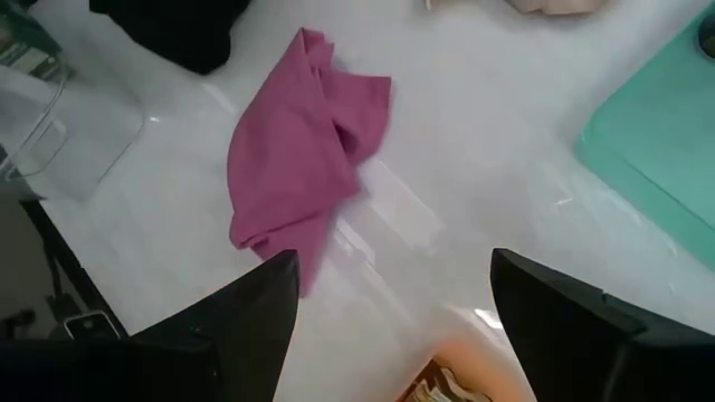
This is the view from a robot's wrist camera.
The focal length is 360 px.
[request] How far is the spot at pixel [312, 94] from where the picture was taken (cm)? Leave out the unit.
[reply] 36.3
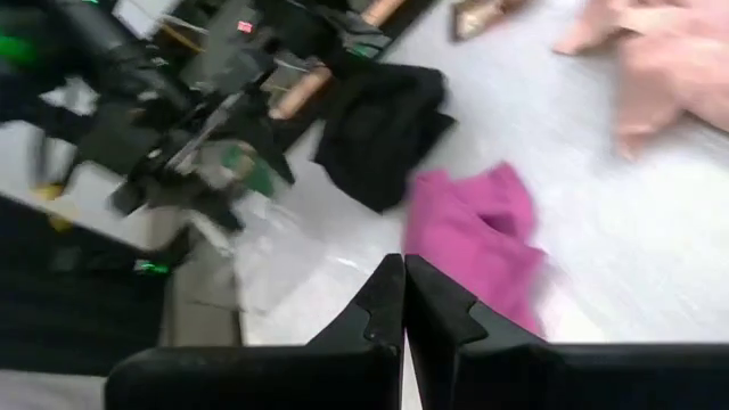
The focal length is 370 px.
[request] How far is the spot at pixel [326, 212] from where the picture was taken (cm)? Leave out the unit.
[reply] 54.4
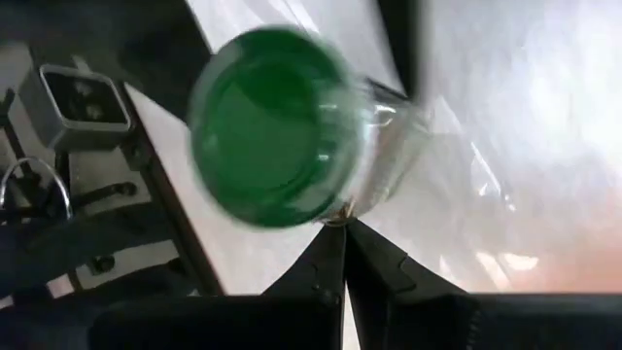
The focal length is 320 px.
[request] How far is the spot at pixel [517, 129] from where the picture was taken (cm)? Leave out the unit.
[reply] 15.6
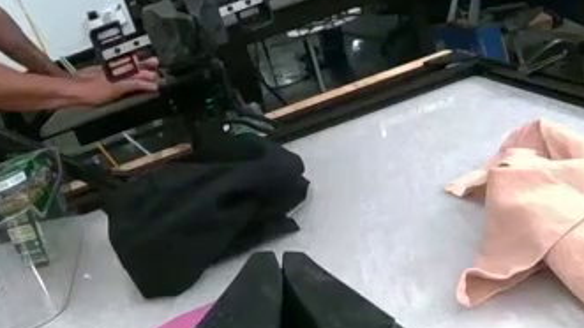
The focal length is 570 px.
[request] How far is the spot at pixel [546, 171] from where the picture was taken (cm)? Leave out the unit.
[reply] 38.6
